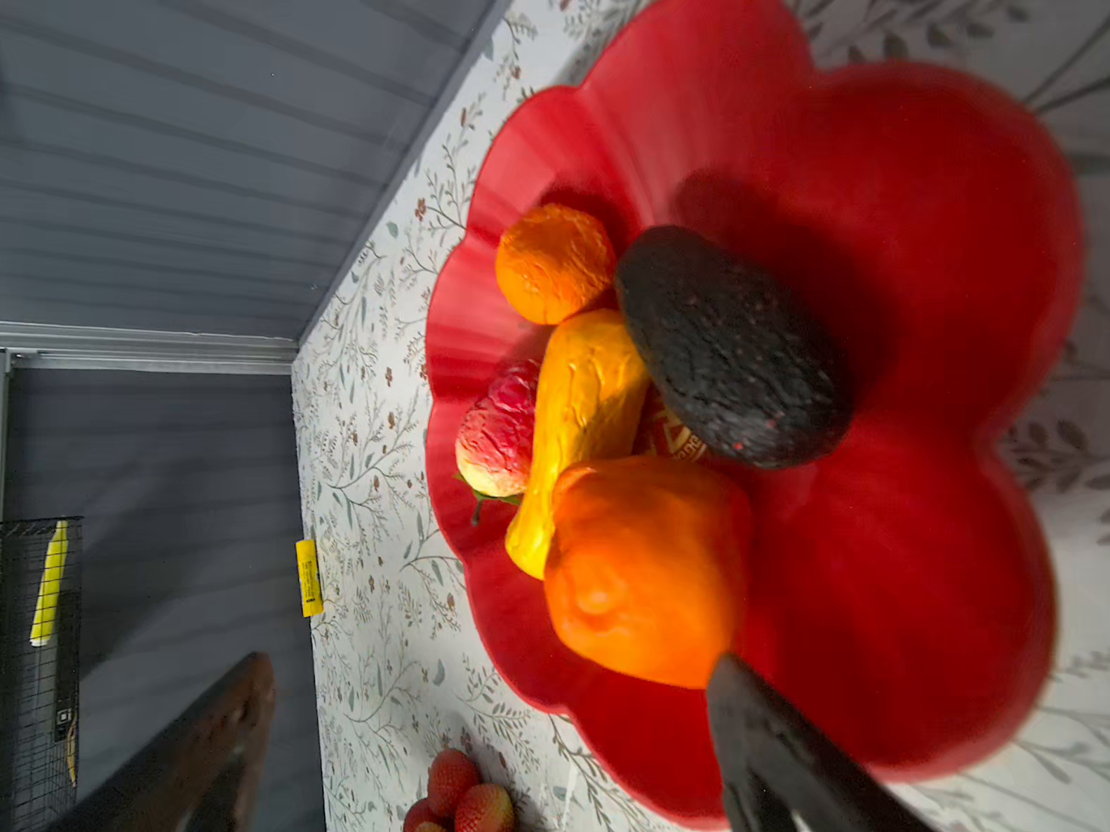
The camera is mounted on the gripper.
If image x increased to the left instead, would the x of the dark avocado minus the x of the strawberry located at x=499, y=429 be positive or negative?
negative
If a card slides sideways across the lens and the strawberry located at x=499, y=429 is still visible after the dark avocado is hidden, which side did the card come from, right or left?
right
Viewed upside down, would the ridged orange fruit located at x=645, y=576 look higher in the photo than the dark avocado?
yes
